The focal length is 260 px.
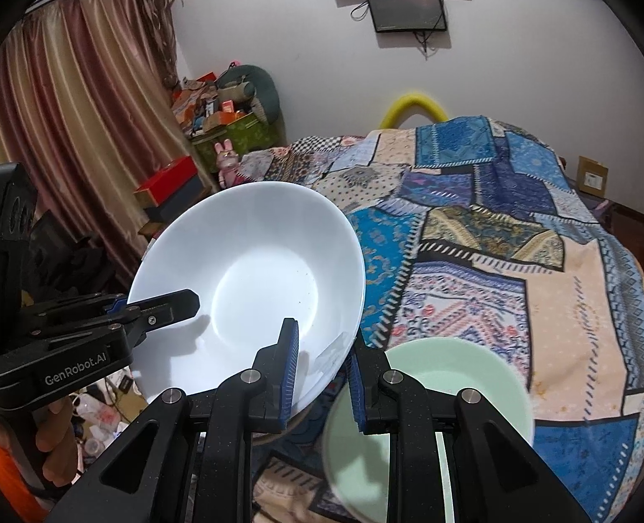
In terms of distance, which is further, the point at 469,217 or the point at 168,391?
the point at 469,217

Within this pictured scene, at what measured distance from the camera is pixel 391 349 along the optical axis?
9.03 inches

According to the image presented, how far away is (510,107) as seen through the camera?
0.97 metres

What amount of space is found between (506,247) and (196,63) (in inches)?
90.20

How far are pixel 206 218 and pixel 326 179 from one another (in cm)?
54.1

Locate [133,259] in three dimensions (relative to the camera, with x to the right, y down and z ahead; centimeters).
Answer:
(-119.4, -2.0, 132.0)

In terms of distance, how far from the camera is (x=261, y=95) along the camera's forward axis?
138.7 centimetres

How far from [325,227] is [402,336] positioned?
0.18 meters

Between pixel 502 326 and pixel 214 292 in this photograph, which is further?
pixel 502 326

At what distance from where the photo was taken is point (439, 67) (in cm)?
101.0

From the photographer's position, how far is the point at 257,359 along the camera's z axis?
0.273 feet

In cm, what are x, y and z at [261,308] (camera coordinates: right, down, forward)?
(-3.6, 2.8, 14.9)

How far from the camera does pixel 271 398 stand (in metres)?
0.07

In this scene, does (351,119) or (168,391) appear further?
(351,119)

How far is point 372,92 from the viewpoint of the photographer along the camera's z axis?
4.212 feet

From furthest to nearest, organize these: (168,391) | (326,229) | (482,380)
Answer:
(482,380)
(326,229)
(168,391)

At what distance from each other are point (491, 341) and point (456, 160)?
1.872 feet

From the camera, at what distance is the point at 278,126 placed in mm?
1660

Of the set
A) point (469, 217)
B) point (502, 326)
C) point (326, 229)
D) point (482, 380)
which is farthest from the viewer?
point (469, 217)

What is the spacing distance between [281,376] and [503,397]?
220 mm

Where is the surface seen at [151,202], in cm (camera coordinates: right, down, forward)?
(-68.3, -23.9, 85.6)

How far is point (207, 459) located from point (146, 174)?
1821 millimetres

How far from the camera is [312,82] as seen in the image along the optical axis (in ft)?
4.45
